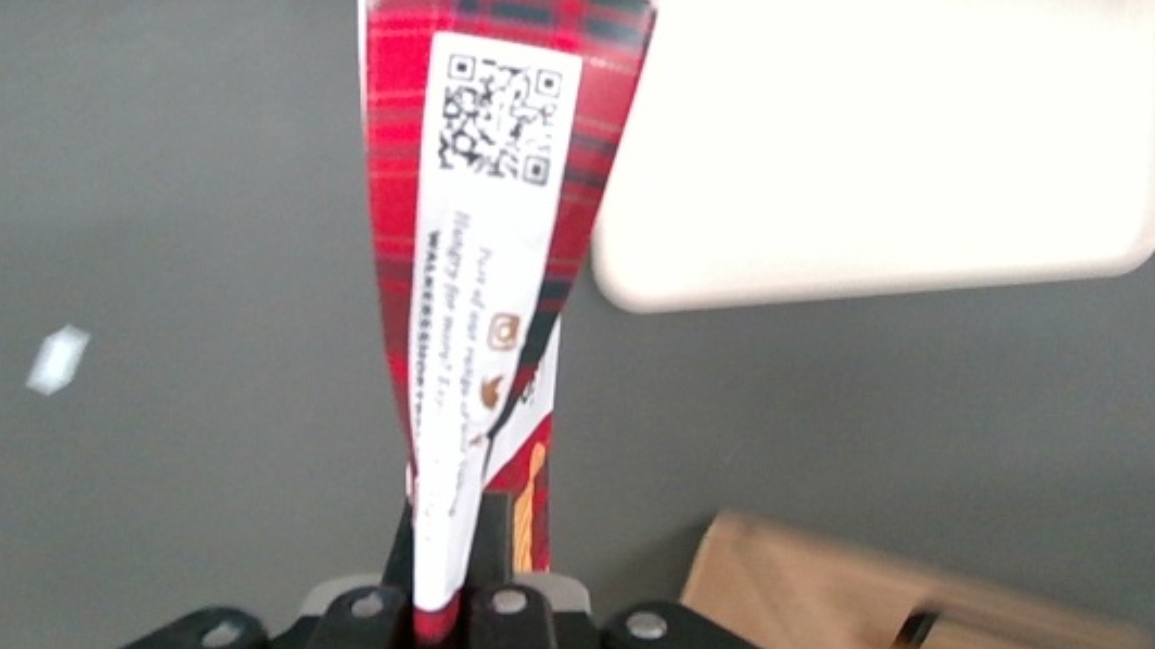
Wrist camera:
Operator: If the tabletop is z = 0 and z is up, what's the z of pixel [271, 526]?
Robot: 0.0 centimeters
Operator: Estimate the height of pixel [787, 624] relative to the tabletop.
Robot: 13.2 centimeters
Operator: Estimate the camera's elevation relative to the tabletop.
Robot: 53.2 centimeters
